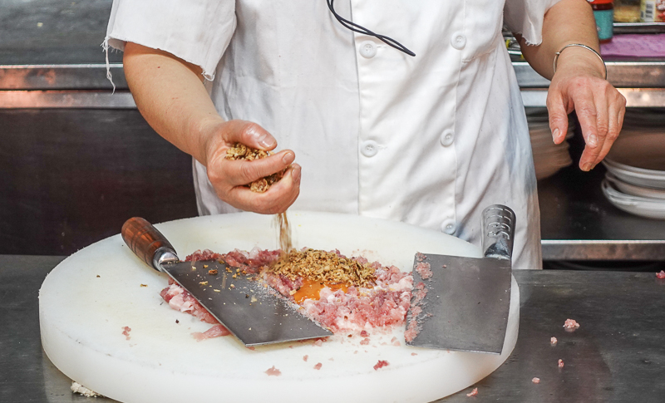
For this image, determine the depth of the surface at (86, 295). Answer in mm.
Roughly 1218 mm from the viewpoint.
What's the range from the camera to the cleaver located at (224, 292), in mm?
Roughly 1201 mm from the viewpoint.
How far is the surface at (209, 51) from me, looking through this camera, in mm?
I'd estimate 1357 mm.
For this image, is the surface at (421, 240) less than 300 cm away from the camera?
Yep
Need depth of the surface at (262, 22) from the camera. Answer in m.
About 1.373 m.
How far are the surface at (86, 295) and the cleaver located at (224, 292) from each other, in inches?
Estimated: 6.3 in.
